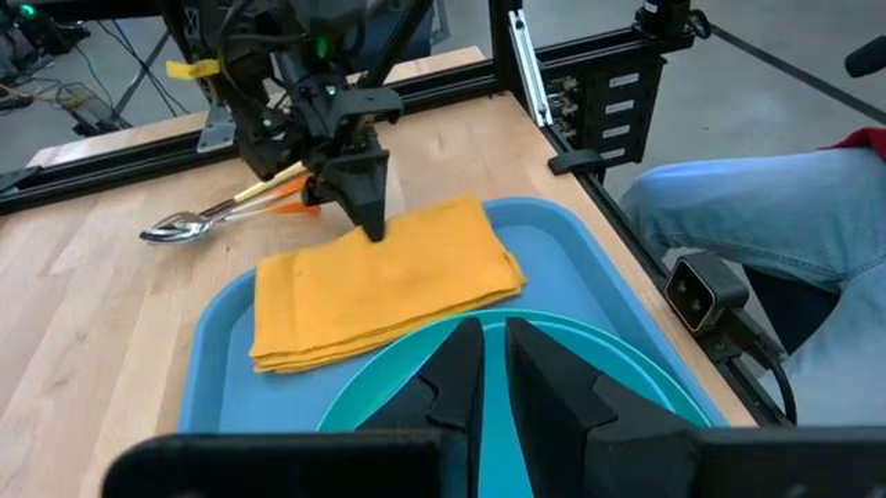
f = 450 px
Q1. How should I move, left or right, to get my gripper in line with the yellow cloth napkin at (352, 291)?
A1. left

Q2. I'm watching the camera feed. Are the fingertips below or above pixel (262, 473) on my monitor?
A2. above

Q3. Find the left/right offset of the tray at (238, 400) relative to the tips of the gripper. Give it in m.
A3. 0.174 metres to the left

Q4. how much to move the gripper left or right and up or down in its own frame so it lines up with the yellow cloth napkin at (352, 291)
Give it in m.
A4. 0.096 metres to the left and 0.116 metres down

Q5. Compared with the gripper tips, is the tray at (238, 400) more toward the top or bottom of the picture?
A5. bottom

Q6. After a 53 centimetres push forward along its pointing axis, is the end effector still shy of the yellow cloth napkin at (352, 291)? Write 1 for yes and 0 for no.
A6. 0

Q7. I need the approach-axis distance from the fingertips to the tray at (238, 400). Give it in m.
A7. approximately 0.192 metres

